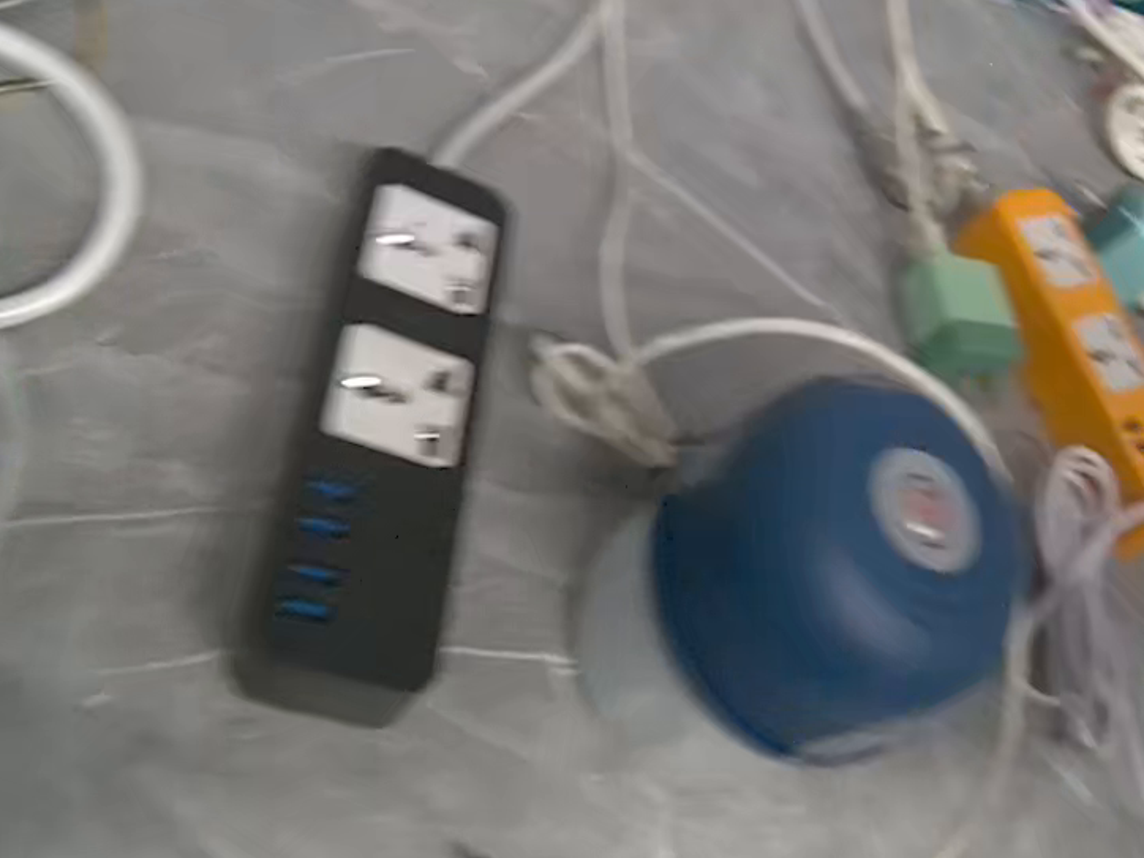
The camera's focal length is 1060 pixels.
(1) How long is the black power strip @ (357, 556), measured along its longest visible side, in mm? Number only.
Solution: 159
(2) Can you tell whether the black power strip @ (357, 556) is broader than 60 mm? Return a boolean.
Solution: False
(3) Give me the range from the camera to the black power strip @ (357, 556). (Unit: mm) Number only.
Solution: 268
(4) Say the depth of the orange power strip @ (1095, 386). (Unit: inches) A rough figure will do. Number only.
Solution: 18
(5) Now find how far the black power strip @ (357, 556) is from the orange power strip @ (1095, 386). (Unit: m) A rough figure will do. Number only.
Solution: 0.33
